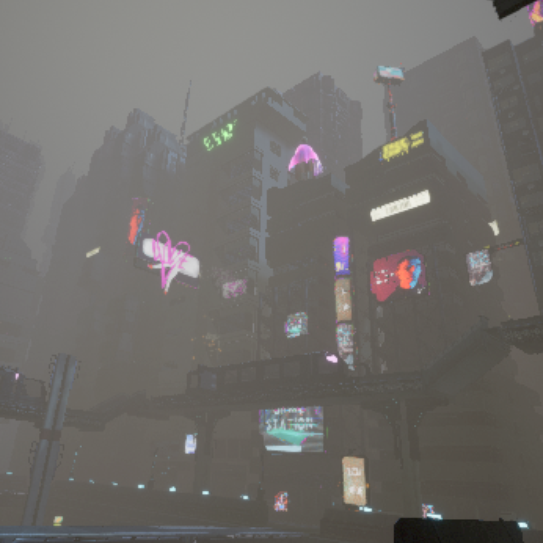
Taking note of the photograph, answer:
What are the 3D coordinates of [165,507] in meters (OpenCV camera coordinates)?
(-12.29, 26.23, 58.24)

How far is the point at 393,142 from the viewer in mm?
65101

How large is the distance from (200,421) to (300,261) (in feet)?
82.5

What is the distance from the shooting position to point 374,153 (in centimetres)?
6662

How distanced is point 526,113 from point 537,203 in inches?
405

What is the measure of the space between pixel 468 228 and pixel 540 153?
13.5 metres

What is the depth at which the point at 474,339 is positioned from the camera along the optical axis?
137ft

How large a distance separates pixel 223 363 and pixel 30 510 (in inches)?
1424

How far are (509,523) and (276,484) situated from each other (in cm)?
4959

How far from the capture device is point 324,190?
234 feet

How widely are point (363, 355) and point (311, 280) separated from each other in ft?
41.3

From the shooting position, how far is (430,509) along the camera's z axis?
49769 mm

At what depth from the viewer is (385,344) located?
5874 cm

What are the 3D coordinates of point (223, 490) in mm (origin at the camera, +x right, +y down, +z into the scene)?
(-7140, 29969, 72526)

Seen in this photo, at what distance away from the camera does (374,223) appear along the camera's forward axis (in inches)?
2491

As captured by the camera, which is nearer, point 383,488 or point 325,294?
point 383,488

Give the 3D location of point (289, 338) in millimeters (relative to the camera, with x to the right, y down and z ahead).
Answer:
(1892, 8077, 65236)

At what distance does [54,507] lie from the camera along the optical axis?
71995 mm

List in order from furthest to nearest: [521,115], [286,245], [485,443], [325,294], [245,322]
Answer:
1. [245,322]
2. [286,245]
3. [325,294]
4. [521,115]
5. [485,443]

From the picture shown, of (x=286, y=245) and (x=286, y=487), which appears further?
(x=286, y=245)

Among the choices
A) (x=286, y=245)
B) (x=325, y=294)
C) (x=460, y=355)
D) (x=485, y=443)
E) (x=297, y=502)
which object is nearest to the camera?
(x=460, y=355)

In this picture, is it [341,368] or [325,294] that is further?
[325,294]

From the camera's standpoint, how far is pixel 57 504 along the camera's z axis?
72.1 m
